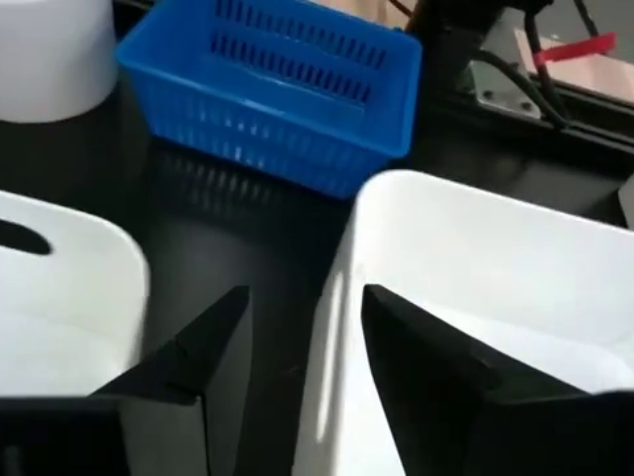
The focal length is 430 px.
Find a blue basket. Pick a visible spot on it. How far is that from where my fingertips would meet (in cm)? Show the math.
Where the fingertips would meet: at (319, 312), depth ≈ 10.9 cm
Blue basket: at (268, 79), depth ≈ 31.0 cm
Ahead = object depth - fingertip depth = 31.0 - 10.9 = 20.1 cm
Right of the fingertips ≈ -1.7 cm
Down from the fingertips ≈ -13.3 cm
Total distance = √(ahead² + right² + down²) = √(20.1² + (-1.7)² + (-13.3)²) = 24.2 cm
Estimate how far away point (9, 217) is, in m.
0.131
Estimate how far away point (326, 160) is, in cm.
22.9
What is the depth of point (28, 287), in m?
0.163
